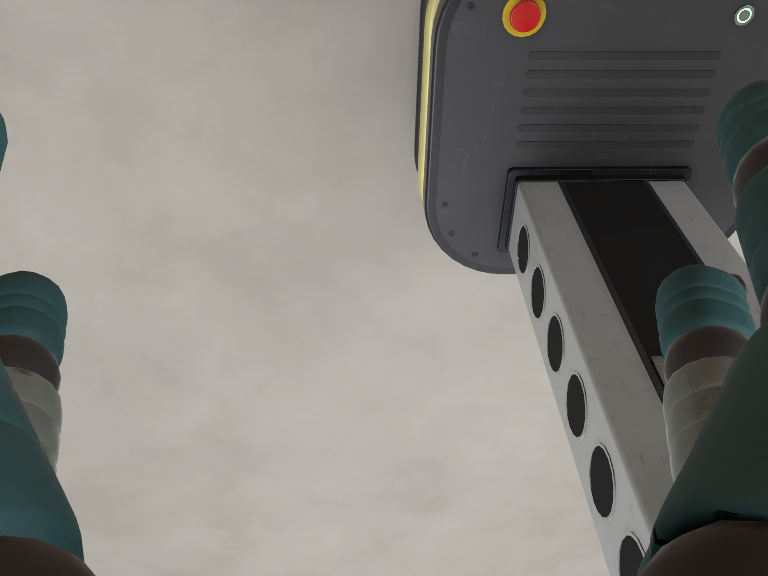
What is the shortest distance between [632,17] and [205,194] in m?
0.705

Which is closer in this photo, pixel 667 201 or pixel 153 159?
pixel 667 201

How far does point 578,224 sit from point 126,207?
2.477 feet

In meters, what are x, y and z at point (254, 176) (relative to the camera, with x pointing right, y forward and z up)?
(-0.211, 1.140, 0.182)

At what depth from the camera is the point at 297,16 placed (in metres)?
0.988

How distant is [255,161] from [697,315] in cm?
105.3

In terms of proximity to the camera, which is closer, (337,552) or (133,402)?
(133,402)

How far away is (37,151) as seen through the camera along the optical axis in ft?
3.604

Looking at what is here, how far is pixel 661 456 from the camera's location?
1.739 feet

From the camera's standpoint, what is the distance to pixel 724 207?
91.9 cm

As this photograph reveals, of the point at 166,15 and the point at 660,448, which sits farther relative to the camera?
the point at 166,15

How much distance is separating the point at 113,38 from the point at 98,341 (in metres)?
0.598

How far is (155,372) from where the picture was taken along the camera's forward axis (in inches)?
55.09

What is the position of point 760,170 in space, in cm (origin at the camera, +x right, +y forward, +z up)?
(5.2, 9.7, 1.6)

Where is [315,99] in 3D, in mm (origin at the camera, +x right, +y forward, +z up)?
(-104, 1064, 287)

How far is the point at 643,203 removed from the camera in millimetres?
826

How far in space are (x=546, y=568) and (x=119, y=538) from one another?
3.682 feet

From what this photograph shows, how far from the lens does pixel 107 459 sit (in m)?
1.556

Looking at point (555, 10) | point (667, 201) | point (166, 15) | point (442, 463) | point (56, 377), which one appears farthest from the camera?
point (442, 463)

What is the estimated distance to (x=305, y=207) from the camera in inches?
46.42

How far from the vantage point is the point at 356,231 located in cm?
121.2

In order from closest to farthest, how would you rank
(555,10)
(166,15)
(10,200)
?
(555,10) < (166,15) < (10,200)

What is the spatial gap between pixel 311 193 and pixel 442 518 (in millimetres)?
970
